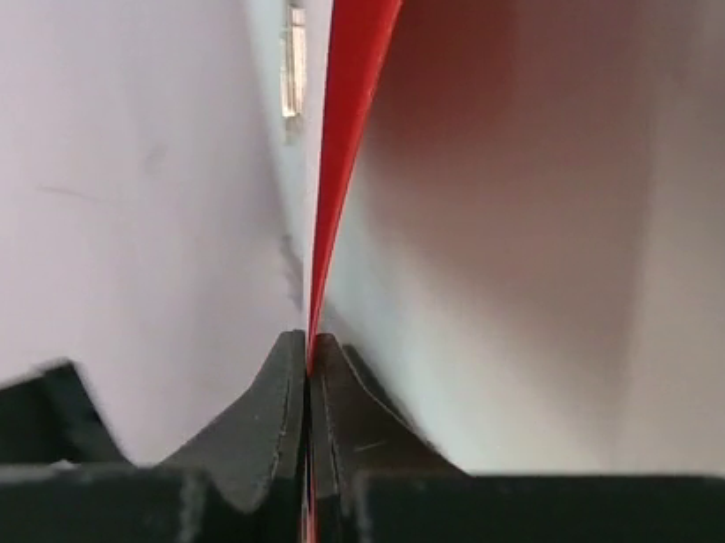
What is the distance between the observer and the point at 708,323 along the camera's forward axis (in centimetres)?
18.3

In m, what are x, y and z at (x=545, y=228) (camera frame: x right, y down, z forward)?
(0.065, -0.015, 0.249)

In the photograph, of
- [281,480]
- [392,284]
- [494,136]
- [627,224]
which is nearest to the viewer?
[281,480]

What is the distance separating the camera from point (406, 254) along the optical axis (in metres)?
0.414

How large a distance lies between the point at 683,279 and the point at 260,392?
130 millimetres

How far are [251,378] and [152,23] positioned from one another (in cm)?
41.4

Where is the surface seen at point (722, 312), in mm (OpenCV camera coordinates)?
(89, 10, 177)

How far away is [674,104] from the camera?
16.9cm

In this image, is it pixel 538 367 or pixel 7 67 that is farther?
pixel 7 67

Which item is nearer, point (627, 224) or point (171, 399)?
point (627, 224)

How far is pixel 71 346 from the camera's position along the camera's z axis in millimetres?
719

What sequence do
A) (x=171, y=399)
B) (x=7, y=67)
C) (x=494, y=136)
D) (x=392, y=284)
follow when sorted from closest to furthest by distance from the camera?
(x=494, y=136) → (x=392, y=284) → (x=7, y=67) → (x=171, y=399)

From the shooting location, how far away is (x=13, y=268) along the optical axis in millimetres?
670

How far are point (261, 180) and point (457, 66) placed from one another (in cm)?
47.7

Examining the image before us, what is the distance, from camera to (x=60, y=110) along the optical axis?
62.8 centimetres

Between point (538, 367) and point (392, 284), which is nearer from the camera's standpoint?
point (538, 367)

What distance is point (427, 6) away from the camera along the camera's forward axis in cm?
28.4

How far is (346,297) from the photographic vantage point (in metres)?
0.621

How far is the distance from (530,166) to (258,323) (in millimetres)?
594

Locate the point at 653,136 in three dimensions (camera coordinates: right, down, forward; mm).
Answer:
(74, -34, 180)

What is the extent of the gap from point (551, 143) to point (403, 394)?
327mm

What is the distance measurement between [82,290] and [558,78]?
61.2 centimetres

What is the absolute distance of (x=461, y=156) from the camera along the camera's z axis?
298mm
